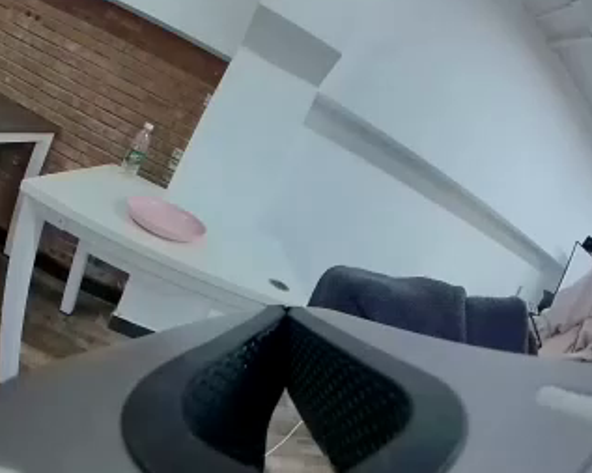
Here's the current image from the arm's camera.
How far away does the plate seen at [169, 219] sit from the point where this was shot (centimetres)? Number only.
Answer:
84.1
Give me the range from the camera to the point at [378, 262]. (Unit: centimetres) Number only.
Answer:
179.5
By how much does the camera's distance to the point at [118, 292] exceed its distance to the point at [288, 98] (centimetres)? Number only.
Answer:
23.3
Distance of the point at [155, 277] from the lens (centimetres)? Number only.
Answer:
65.2
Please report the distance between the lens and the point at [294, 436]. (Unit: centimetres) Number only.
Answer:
121.5
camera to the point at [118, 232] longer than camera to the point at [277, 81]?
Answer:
No.
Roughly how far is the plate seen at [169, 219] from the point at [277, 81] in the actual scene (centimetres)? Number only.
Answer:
77.4
